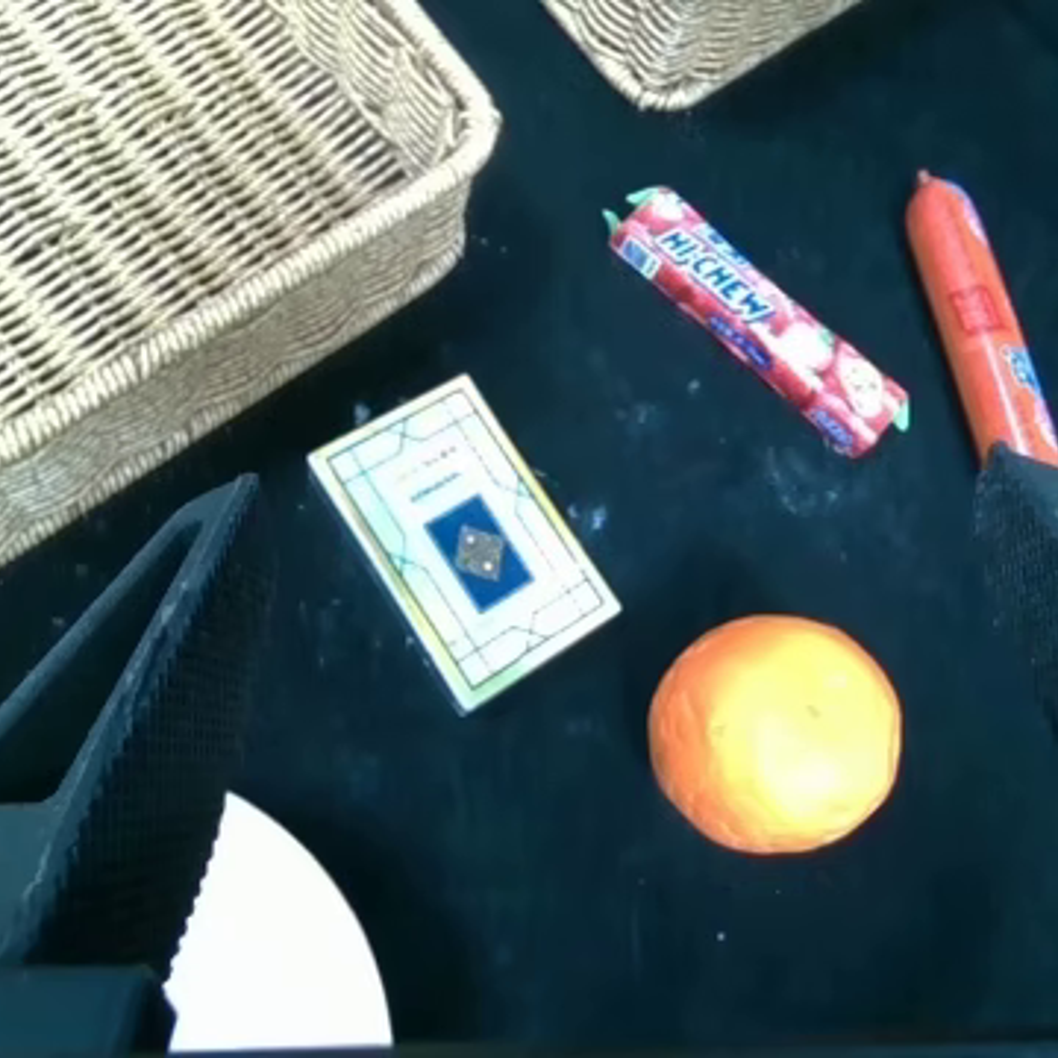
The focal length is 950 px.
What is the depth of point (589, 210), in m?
0.366
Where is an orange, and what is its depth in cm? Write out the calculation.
Location: (777, 721)
Opposite edges: (650, 734), (900, 734)
Apparent size = 900 - 650 = 250 px
Actual size ~ 7.0 cm
Distance from the camera = focal length * actual size / apparent size = 950 * 7.0 / 250 = 26.6 cm
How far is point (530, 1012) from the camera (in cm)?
28.4
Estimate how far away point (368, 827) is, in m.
0.289
